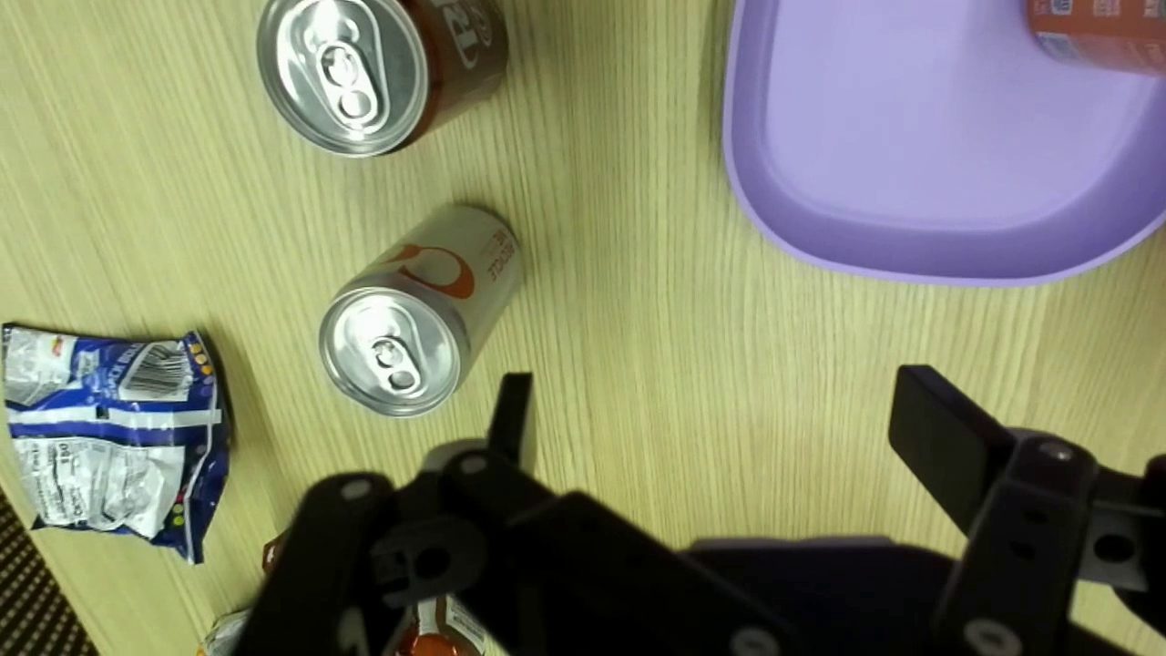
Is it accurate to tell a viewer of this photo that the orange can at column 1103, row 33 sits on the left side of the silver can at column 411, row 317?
no
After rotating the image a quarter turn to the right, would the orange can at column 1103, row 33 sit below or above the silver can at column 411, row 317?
below
